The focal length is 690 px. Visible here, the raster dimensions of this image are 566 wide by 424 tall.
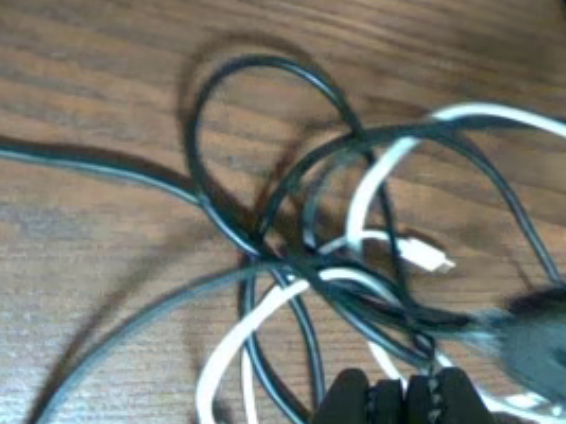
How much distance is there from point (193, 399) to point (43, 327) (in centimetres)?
5.6

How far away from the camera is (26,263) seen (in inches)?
9.18

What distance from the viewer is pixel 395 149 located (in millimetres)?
281

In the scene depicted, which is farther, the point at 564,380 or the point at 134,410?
the point at 134,410

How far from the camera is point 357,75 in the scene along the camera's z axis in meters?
0.275

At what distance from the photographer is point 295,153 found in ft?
0.873

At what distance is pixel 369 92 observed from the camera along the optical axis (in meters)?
0.277

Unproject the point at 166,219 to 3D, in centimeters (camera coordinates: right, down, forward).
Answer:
(-3.9, 0.2, 24.9)

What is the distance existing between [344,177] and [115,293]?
0.094 metres

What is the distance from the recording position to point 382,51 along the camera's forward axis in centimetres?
27.9

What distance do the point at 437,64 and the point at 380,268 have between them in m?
0.091

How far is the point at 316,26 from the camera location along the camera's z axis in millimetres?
268

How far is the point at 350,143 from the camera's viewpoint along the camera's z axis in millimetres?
271

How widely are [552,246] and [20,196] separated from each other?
227mm

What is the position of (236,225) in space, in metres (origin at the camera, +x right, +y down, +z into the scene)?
(-0.016, 0.005, 0.256)

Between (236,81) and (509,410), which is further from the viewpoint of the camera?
(509,410)

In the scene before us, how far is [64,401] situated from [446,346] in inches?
5.84

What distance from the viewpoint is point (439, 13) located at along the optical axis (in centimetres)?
28.9

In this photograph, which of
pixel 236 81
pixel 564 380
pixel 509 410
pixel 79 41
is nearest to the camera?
pixel 564 380

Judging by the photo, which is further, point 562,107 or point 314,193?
point 562,107

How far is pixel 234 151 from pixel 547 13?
6.76 inches

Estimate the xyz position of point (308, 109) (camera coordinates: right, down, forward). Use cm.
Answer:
(1.1, -4.0, 26.7)

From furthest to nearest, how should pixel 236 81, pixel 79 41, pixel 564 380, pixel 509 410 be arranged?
pixel 509 410, pixel 236 81, pixel 79 41, pixel 564 380
